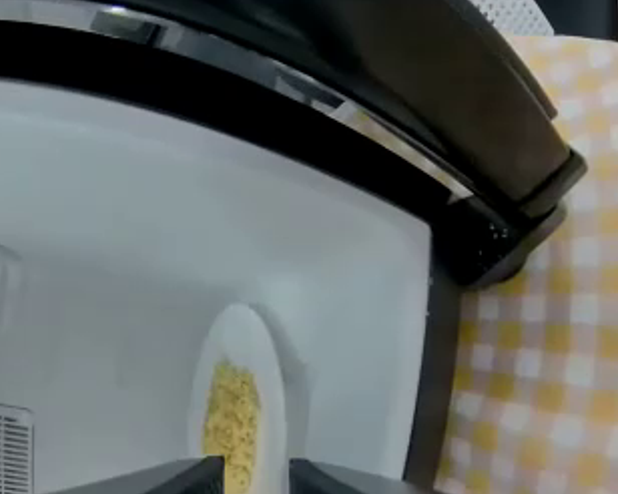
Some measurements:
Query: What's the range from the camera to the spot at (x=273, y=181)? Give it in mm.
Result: 85 millimetres
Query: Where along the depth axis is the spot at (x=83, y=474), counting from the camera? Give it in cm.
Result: 16.6 centimetres
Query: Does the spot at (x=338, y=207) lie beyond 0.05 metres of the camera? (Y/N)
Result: Y
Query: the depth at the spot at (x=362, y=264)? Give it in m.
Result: 0.113 metres
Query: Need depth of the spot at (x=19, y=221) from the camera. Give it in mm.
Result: 109 millimetres
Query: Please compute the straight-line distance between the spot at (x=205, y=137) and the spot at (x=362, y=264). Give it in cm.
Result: 6.9 centimetres
